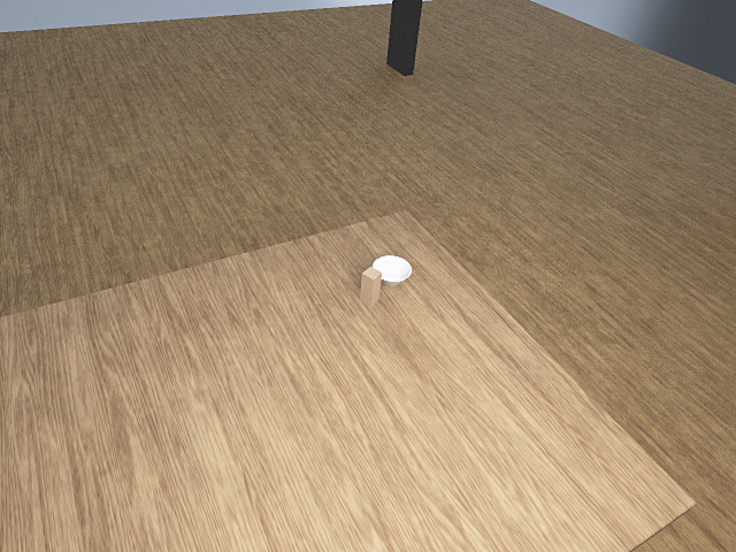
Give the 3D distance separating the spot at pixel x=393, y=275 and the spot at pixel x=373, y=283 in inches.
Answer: 5
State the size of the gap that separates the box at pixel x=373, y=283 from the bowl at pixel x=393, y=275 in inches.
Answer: 1
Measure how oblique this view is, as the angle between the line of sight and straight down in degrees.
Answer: 48
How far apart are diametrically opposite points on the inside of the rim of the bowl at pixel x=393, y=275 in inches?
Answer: 3
